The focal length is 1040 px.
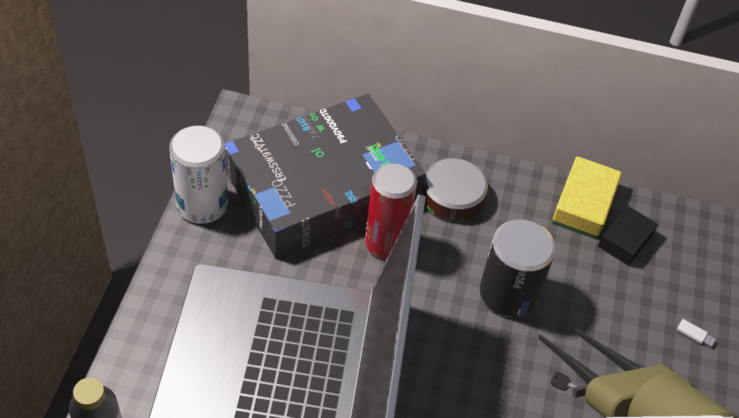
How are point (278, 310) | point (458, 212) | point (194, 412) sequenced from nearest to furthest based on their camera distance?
point (194, 412) → point (278, 310) → point (458, 212)

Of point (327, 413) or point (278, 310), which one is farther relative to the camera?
point (278, 310)

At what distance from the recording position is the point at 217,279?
126.9 cm

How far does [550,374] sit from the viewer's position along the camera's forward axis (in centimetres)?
123.4

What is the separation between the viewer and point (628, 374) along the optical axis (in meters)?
0.99

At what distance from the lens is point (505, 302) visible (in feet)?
4.11

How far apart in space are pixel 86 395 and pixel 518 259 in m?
0.50

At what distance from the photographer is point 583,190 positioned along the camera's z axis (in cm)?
136.5

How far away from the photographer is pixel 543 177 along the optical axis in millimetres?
1419

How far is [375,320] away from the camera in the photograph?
117.7cm

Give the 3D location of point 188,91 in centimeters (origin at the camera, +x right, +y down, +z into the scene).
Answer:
(-40.0, -26.0, 230.0)

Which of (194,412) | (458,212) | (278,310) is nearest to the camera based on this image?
(194,412)

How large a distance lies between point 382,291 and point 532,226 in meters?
0.20

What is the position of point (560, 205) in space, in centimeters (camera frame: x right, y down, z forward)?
(24.8, -0.4, 134.6)

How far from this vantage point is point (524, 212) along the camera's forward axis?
138.0 centimetres

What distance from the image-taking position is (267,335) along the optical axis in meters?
1.23

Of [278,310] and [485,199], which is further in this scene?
[485,199]

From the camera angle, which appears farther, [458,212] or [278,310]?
[458,212]

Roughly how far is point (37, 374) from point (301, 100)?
635 millimetres

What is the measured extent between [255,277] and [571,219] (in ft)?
1.36

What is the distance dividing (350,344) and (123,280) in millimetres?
887

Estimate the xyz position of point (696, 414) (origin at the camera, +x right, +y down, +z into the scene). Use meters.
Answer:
(0.284, 0.179, 0.900)

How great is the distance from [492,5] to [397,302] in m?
1.62
